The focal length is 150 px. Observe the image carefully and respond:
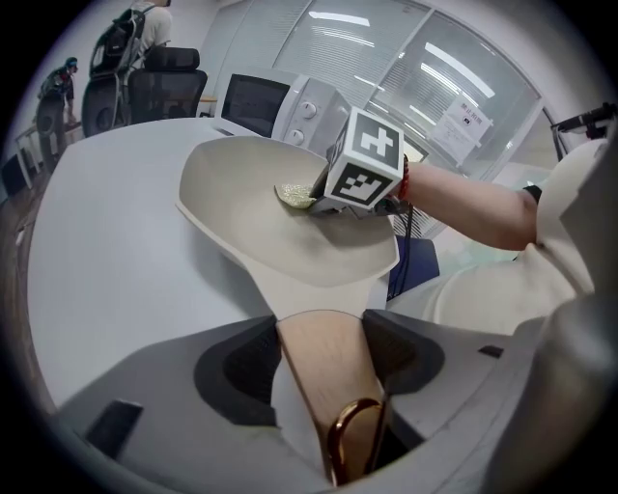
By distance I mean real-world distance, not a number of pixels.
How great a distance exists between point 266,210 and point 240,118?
1.392ft

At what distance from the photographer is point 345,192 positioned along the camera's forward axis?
148 millimetres

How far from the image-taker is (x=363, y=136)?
0.10m

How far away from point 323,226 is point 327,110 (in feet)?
0.99

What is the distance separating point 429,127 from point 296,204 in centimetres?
128.1

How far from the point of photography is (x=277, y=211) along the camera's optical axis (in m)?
0.24

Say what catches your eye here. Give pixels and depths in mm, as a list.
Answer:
- scrubber [295, 196]: 262 mm

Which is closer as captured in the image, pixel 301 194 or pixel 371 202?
pixel 371 202

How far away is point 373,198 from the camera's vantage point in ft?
0.50

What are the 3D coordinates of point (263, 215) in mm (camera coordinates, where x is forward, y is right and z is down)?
(226, -87, -45)

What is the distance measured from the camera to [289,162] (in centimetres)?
26.6

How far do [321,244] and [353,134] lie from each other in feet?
0.56

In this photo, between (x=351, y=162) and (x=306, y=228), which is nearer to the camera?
(x=351, y=162)

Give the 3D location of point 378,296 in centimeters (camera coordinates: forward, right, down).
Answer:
(23.5, 10.7, 9.3)

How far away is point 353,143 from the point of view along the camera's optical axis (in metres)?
0.10

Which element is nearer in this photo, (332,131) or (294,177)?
(294,177)

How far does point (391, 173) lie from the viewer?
111mm

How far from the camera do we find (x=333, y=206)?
22.4 cm
